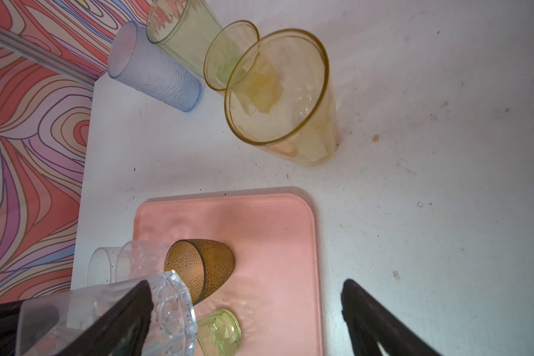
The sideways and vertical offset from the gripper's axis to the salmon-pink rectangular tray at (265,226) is 0.034m right and 0.096m down.
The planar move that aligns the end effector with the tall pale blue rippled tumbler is 0.143m left and 0.090m up.
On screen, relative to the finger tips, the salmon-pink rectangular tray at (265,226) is higher.
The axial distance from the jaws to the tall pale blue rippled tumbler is 0.269m.
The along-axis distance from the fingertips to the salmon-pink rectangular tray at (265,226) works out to 0.159m.
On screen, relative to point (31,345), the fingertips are higher.
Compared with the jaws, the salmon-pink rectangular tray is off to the right.
